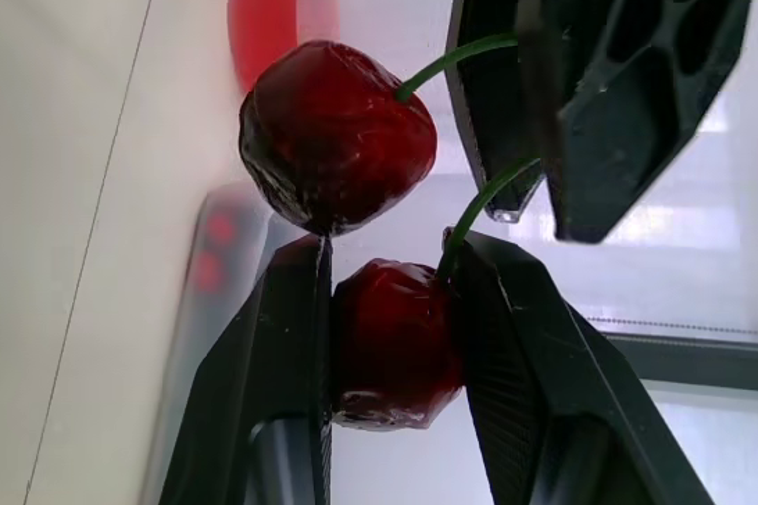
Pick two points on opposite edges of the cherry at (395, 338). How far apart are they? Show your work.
True size: about 2.6 cm
Opposite edges: (393, 260), (398, 428)
Apparent size = sqrt((398 - 393)^2 + (428 - 260)^2) = 168 px
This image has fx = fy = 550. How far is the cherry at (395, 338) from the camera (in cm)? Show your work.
Distance from the camera = focal length * true size / apparent size = 550 * 2.6 / 168 = 8.5 cm
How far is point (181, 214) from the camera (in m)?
0.381
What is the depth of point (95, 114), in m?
0.291
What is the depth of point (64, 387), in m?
0.274
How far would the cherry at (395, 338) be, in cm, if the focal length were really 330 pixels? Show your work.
Distance from the camera = focal length * true size / apparent size = 330 * 2.6 / 168 = 5.1 cm
